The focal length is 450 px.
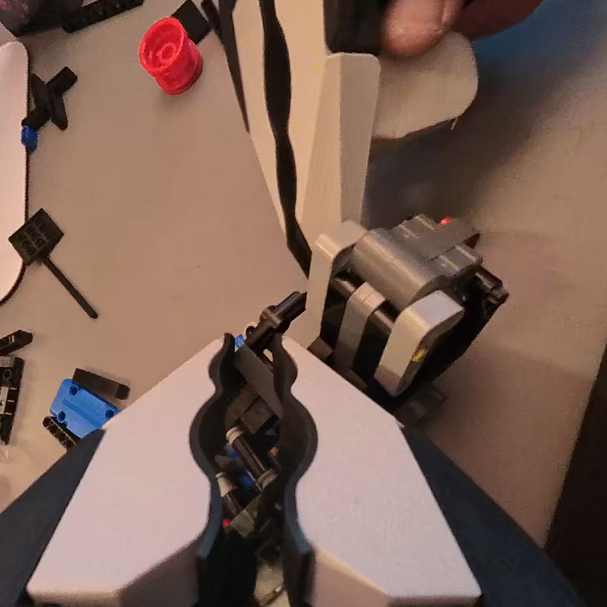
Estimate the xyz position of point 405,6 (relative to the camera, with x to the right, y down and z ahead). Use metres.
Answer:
(0.024, -0.071, 0.134)

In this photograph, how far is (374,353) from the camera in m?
0.127

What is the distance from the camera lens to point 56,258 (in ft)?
0.948

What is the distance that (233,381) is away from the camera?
0.152 meters

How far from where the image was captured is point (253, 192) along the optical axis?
249mm

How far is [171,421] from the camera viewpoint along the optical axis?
0.091 meters

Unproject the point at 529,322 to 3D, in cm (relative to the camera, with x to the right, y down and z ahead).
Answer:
(8.4, 1.1, 18.0)

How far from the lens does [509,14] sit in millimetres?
181

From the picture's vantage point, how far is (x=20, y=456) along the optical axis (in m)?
0.244

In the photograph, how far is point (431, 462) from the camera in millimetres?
85

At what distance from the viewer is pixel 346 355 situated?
0.138 m
